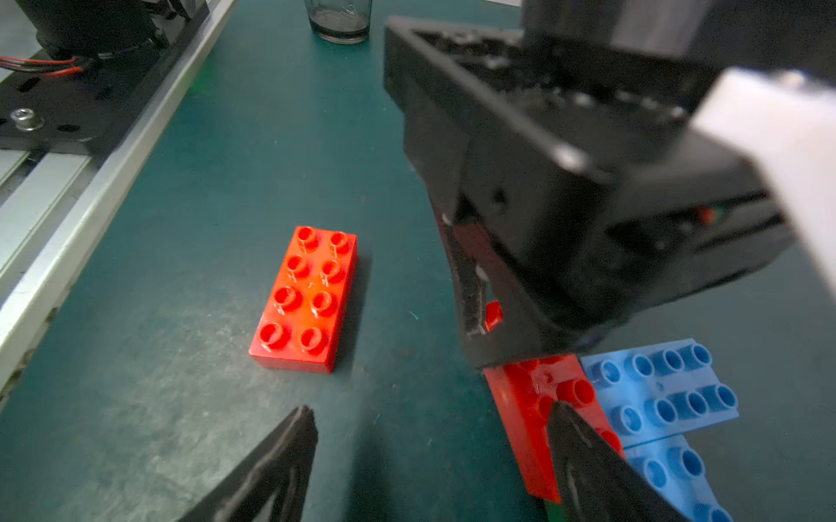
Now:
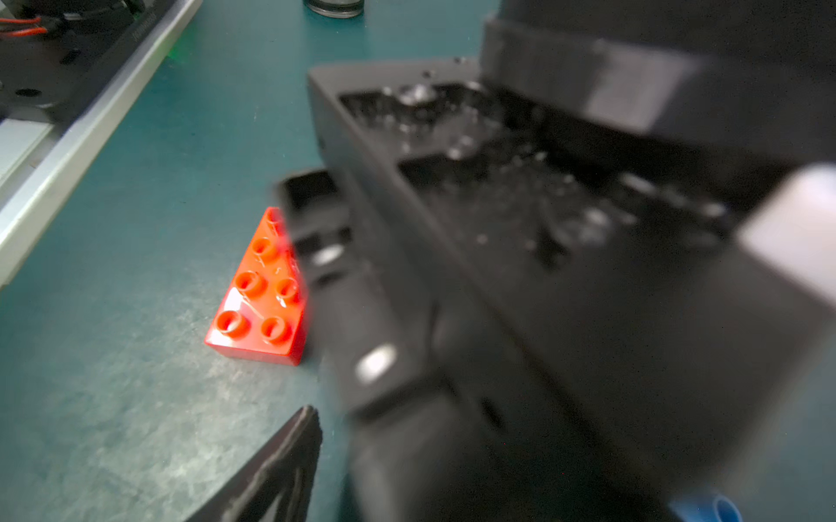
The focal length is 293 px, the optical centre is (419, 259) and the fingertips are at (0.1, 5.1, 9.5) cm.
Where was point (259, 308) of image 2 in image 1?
[296, 320]
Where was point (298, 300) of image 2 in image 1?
[331, 312]
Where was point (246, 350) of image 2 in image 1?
[285, 360]
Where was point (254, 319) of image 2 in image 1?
[293, 331]
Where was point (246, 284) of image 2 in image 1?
[283, 299]
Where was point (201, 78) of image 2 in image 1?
[223, 107]
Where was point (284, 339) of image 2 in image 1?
[320, 348]
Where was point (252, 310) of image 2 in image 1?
[290, 323]
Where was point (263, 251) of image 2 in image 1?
[296, 268]
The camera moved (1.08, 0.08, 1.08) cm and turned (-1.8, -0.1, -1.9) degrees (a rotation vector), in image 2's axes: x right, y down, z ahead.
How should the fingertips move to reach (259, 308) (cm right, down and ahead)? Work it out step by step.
In image 1: (296, 320)
Lens distortion: small
With the camera's turn undone = (296, 320) rotated by (1.8, 0.1, 1.9) degrees = (296, 306)
Shift in x = 296 - 259 = 37 px
Pixels from centre = 296 - 419 = -123 px
Depth = (focal length * move right - pixels from centre * move ahead) / shift = (293 * 1.08 - (-123) * 1.08) / 37 = (316.44 - (-132.84)) / 37 = 449.28 / 37 = 12.1 cm
Right of the camera = (x - centre x) * depth / focal length = (259 - 419) * 12.1 / 293 = -6.6 cm
Down from the camera = (y - centre y) * depth / focal length = (308 - 259) * 12.1 / 293 = 2.0 cm
Offset = (right, down, depth) - fingertips = (-6.6, 2.0, 12.1) - (0.1, 5.1, 9.5) = (-6.7, -3.1, 2.6) cm
Between the fingers? no
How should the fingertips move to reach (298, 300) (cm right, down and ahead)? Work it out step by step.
In image 1: (331, 312)
Lens distortion: small
With the camera's turn undone = (331, 312) rotated by (1.8, 0.1, 1.9) degrees = (330, 300)
Shift in x = 330 - 298 = 32 px
Pixels from centre = 330 - 419 = -89 px
Depth = (focal length * move right - pixels from centre * move ahead) / shift = (293 * 1.08 - (-89) * 1.08) / 32 = (316.44 - (-96.12)) / 32 = 412.56 / 32 = 12.9 cm
Right of the camera = (x - centre x) * depth / focal length = (298 - 419) * 12.9 / 293 = -5.3 cm
Down from the camera = (y - centre y) * depth / focal length = (300 - 259) * 12.9 / 293 = 1.8 cm
Offset = (right, down, depth) - fingertips = (-5.3, 1.8, 12.9) - (0.1, 5.1, 9.5) = (-5.4, -3.3, 3.4) cm
Between the fingers? no
